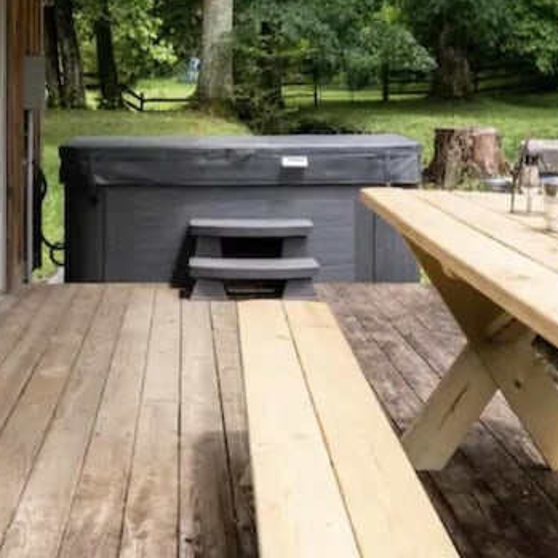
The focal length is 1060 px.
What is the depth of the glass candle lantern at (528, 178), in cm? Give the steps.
Opposite edges: (527, 141), (527, 215)
Real span: about 21.2 cm
Span in the image = 215 - 141 = 74 px
Distance from the camera = focal length * real span / span in the image = 1060 * 21.2 / 74 = 303.7 cm
